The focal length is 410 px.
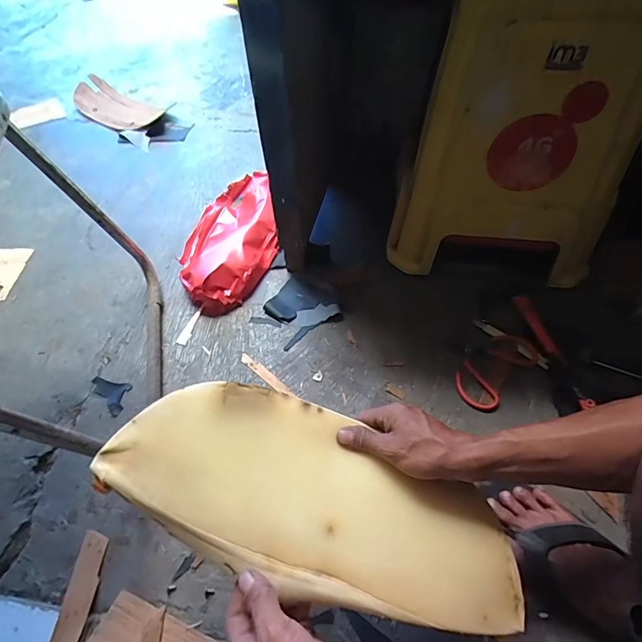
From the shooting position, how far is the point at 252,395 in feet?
1.461

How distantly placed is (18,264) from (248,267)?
0.501m

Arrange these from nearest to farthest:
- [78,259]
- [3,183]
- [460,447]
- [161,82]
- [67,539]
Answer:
[460,447] → [67,539] → [78,259] → [3,183] → [161,82]

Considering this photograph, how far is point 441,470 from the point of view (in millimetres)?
402

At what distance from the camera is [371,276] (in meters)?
0.810

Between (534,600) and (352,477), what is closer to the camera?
(352,477)

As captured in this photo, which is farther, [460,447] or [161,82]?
[161,82]

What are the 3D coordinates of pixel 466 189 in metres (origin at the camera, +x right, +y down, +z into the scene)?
(0.234, -0.212, 0.660)

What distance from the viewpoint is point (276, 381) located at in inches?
27.64

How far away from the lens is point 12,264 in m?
0.858

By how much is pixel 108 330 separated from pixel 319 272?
0.414 metres

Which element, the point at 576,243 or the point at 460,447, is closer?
the point at 460,447

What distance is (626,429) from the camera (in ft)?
1.225

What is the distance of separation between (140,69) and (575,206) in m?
1.482

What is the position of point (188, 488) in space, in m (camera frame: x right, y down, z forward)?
(-0.123, 0.155, 0.382)

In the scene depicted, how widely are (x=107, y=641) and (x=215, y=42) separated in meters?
1.771

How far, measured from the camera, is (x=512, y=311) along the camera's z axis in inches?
29.03

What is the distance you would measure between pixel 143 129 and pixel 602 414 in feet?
3.819

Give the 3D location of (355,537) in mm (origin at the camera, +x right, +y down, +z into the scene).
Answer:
(34, 210, 398)

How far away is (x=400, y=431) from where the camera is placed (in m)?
0.423

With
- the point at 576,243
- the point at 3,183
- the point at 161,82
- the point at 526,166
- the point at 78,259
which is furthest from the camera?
the point at 161,82

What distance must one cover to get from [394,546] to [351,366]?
0.346 metres

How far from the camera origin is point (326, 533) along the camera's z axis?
15.43 inches
